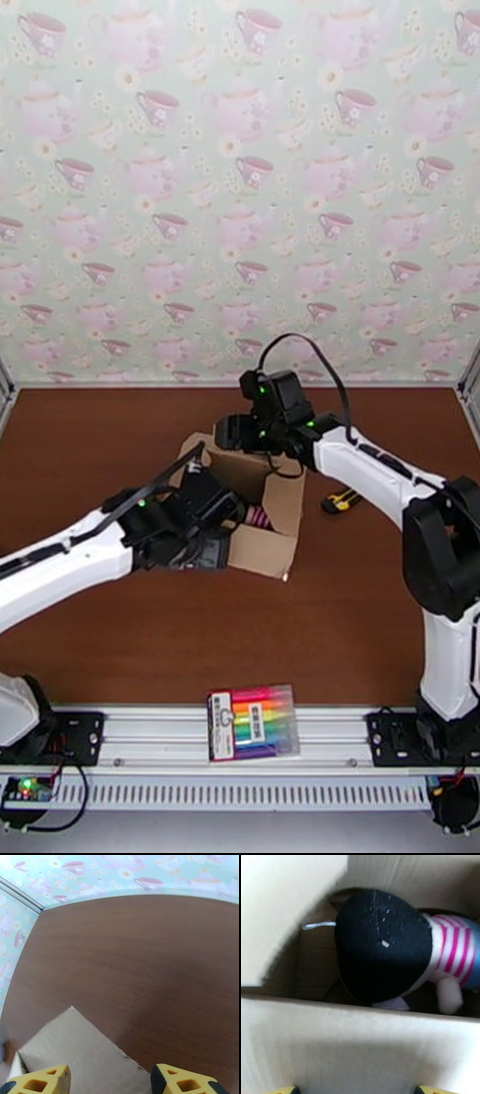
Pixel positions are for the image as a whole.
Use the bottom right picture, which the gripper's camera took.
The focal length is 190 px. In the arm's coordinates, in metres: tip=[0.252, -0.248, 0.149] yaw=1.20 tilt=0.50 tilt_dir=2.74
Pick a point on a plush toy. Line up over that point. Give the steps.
Plush toy: at (382, 956)
Where the gripper would land: (363, 1093)
Gap right in the picture ≈ 0.016 m
Gap up in the picture ≈ 0.081 m
Picture right, in the arm's axes = (cos(yaw), sin(yaw)) = (cos(1.20), sin(1.20)) = (0.362, 0.932)
Picture up, in the arm's axes = (-sin(yaw), cos(yaw)) = (-0.932, 0.362)
Move = gap right × picture right + gap up × picture up = 0.016 × (0.362, 0.932) + 0.081 × (-0.932, 0.362) = (-0.070, 0.044) m
New position = tip + move = (0.252, -0.248) + (-0.070, 0.044) = (0.182, -0.204) m
Length of the move = √((-0.070)² + 0.044²) = 0.083 m
Lined up before moving (within 0.02 m)? 0.083 ≥ 0.02, so no
